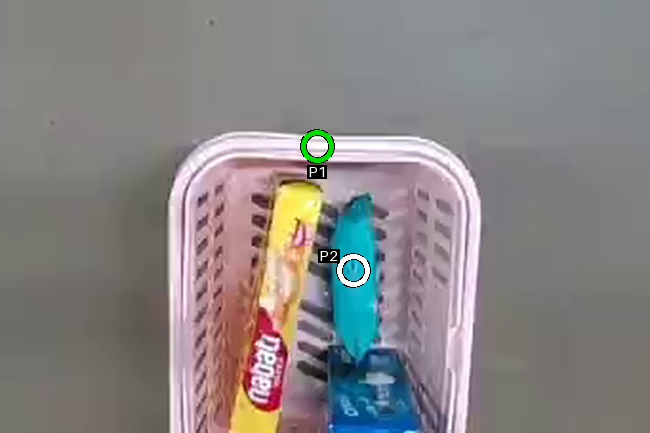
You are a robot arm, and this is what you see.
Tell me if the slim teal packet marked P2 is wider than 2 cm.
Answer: yes
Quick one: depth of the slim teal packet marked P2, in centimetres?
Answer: around 58.9 cm
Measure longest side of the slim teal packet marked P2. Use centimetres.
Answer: around 12.8 cm
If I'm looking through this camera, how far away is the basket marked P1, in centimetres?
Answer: around 46.4 cm
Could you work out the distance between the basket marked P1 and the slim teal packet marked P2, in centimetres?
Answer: around 15.4 cm
